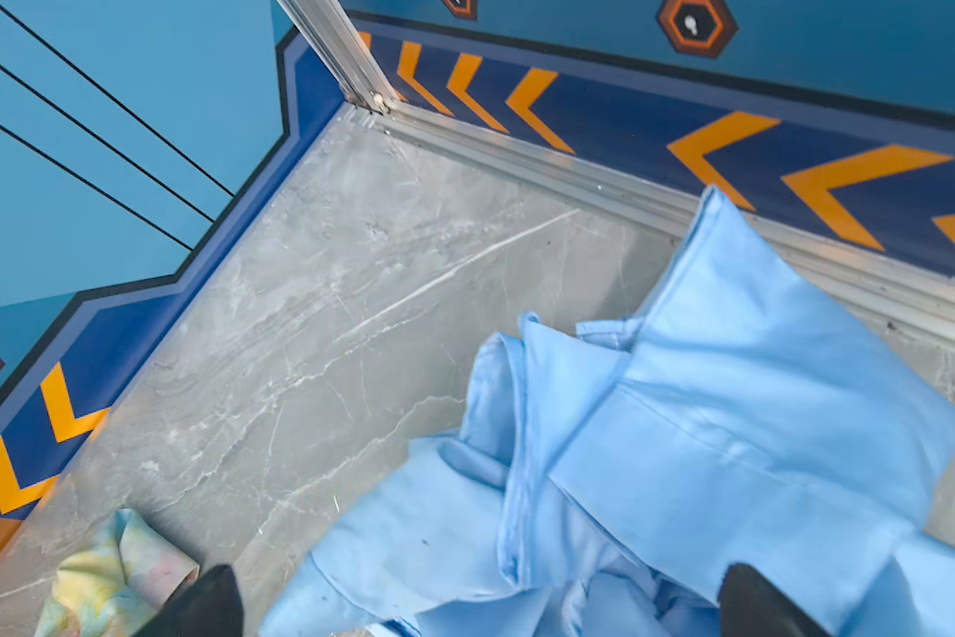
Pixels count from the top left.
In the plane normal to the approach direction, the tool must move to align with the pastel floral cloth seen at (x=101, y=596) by 25.5 centimetres to the left and 22.6 centimetres down.
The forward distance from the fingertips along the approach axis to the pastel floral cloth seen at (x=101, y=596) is 15.5 centimetres.
